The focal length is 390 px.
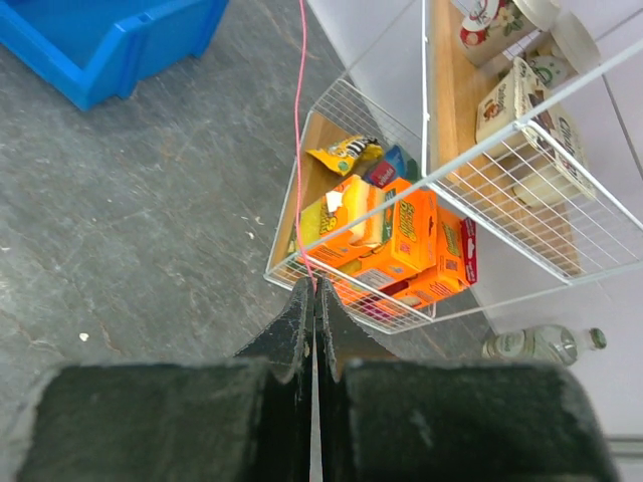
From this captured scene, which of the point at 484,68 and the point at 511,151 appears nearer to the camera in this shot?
the point at 511,151

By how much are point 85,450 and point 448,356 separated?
0.61 m

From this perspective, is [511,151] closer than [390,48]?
Yes

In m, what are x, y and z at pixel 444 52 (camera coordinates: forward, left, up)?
(0.373, -0.120, 0.181)

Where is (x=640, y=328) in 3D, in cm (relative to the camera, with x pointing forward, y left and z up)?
(55.8, -46.0, -12.5)

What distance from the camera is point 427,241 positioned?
0.41 m

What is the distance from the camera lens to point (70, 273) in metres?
0.35

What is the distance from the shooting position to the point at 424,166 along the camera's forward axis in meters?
0.29

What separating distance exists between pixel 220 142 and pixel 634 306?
0.62 metres

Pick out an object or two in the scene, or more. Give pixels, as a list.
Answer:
- cable (296, 121)

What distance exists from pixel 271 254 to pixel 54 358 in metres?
0.24

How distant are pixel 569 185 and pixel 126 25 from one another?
1.308 feet

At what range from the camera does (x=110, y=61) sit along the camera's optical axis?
36.2cm

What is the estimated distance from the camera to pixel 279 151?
55.2 cm

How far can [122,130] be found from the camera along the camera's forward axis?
0.43 m

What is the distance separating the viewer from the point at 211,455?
0.03 m

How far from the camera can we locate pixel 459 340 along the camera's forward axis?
61.4 centimetres

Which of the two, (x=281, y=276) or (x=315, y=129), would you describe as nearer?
(x=281, y=276)
